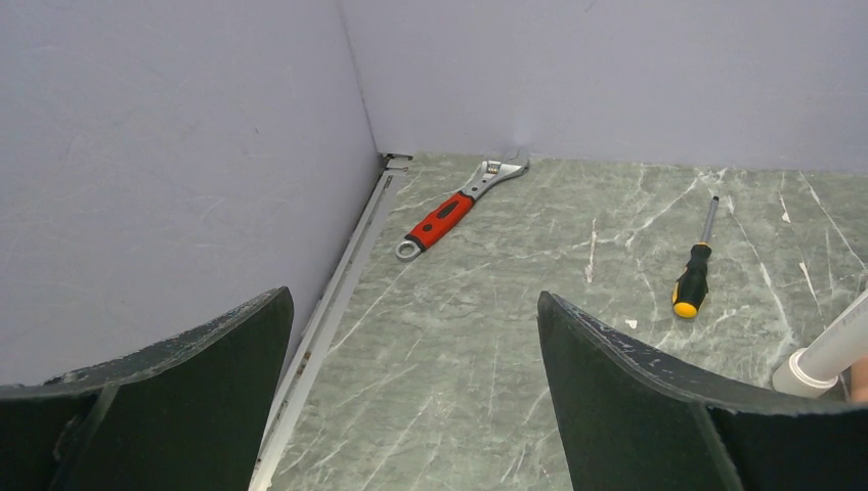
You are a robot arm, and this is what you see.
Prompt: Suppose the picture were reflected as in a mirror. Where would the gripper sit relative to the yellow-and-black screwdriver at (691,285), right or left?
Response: right

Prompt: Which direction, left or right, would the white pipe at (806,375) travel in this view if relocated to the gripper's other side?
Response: left

